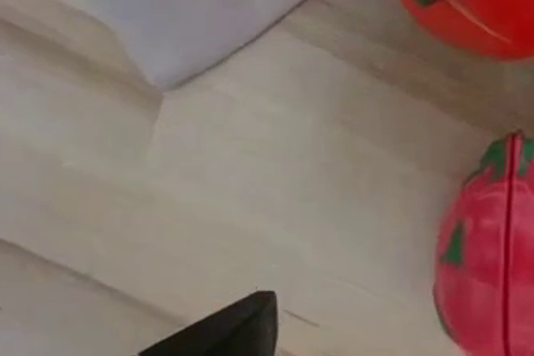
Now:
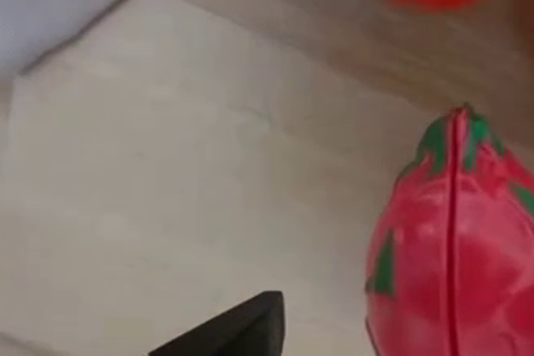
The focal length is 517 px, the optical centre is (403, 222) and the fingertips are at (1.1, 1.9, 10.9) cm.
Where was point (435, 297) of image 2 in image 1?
[495, 267]
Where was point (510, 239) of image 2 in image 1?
out of view
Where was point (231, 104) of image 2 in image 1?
[328, 119]
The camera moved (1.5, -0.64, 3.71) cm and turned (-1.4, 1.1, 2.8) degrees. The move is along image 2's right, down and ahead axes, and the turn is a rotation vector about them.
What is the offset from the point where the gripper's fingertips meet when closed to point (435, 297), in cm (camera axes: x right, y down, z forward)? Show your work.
Match in image 1: (495, 267)
Lens distortion: small
Corrected for the turn = (495, 267) rotated by (1.4, -1.1, -2.8) degrees = (486, 250)
Disparity in x = 486 - 435 = 51 px
Pixels from centre = 486 - 403 = 83 px
Depth = (focal length * move right - pixels from centre * move ahead) / disparity = (517 * 1.5 - 83 * 3.71) / 51 = (775.5 - 307.93) / 51 = 467.57 / 51 = 9.2 cm
Right of the camera = (x - centre x) * depth / focal length = (435 - 403) * 9.2 / 517 = 0.6 cm
Down from the camera = (y - centre y) * depth / focal length = (297 - 222) * 9.2 / 517 = 1.3 cm
Offset = (right, down, depth) - fingertips = (0.6, 1.3, 9.2) - (1.1, 1.9, 10.9) = (-0.5, -0.6, -1.7) cm
Between the fingers? maybe
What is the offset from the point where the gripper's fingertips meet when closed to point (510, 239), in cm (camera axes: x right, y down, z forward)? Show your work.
Match in image 1: out of view, so can't triangulate
Depth by eye: about 9.8 cm
Right of the camera = (x - centre x) * depth / focal length = (510 - 403) * 9.8 / 517 = 2.0 cm
Down from the camera = (y - centre y) * depth / focal length = (239 - 222) * 9.8 / 517 = 0.3 cm
Offset = (right, down, depth) - fingertips = (2.0, 0.3, 9.8) - (1.1, 1.9, 10.9) = (0.9, -1.6, -1.1) cm
Between the fingers? no
